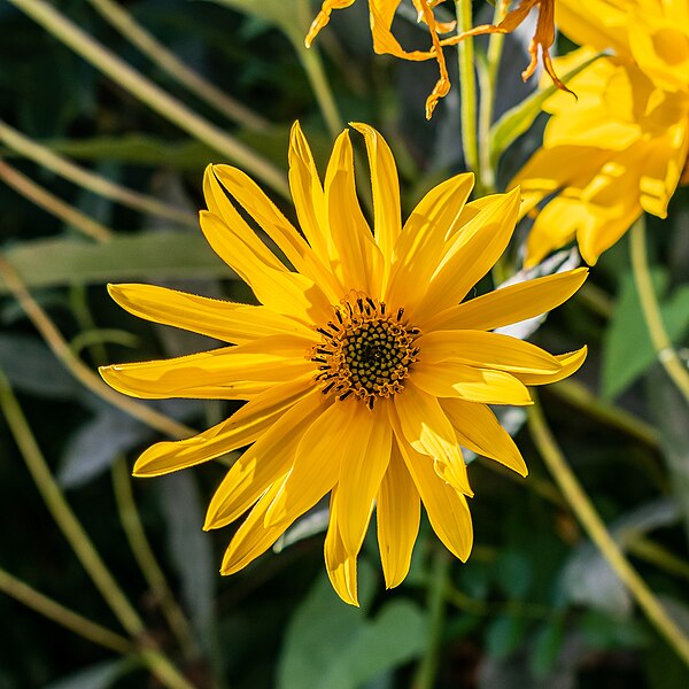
**Question:** Which object has the greater depth, the disc floret at (x=364, y=350) or the slender stem at (x=148, y=558)?
**Answer:** The slender stem

**Question:** Which object has the greater depth, the yellow petal at (x=215, y=370) or the flower stem at (x=602, y=533)?
**Answer:** The flower stem

**Question:** Do you know how wide the flower stem at (x=602, y=533) is, in mm? A rough figure will do.
**Answer:** 3 mm

